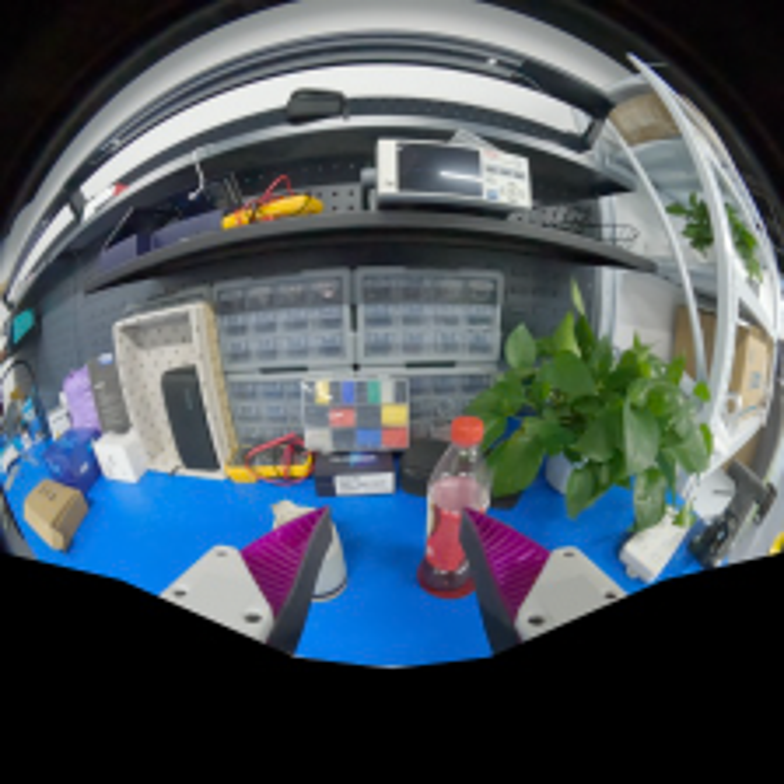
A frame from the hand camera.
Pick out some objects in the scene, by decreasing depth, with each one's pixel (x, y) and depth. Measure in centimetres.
1. clear plastic drawer cabinet: [404, 316], 55.5 cm
2. colorful component organizer box: [337, 414], 55.3 cm
3. clear plastic drawer cabinet: [302, 320], 54.4 cm
4. beige plastic crate: [148, 344], 50.9 cm
5. black power bank: [183, 400], 48.0 cm
6. yellow multimeter: [288, 204], 38.8 cm
7. plastic bottle with red cap: [460, 481], 26.4 cm
8. green potted plant: [624, 418], 25.3 cm

